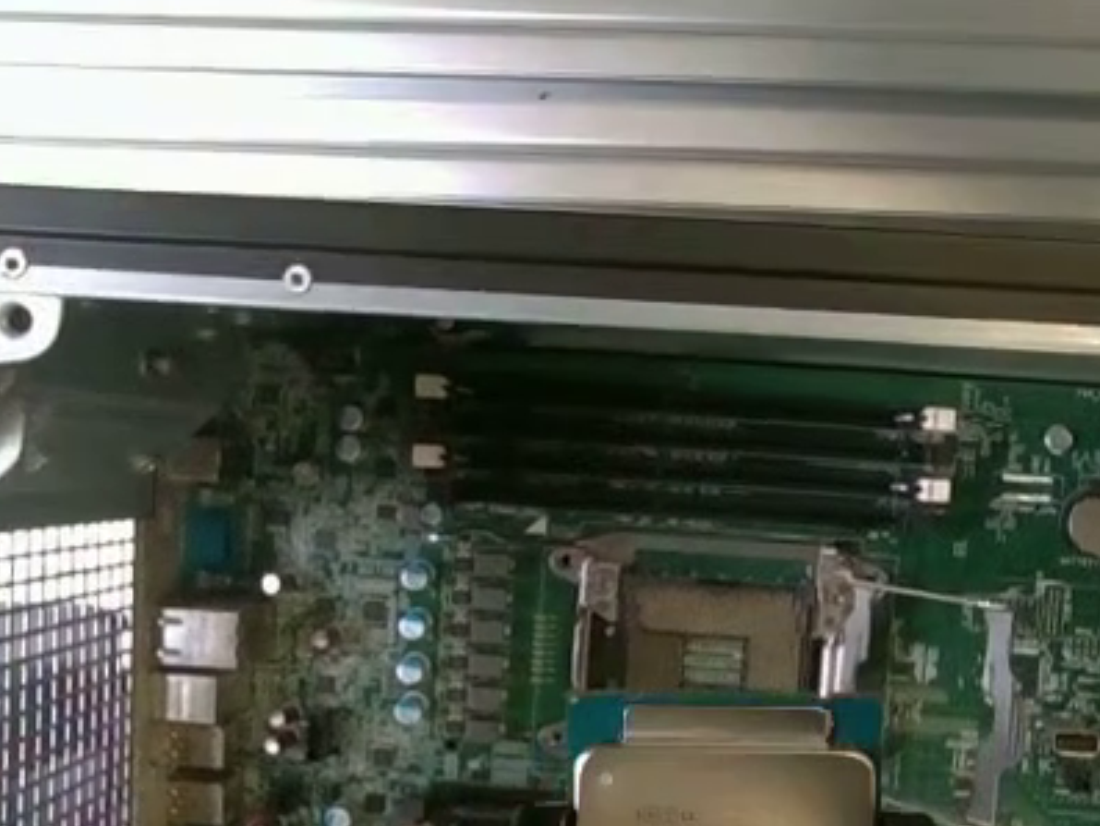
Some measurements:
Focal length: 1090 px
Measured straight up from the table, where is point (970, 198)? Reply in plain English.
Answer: Measured up from the table, point (970, 198) is at 0 millimeters.
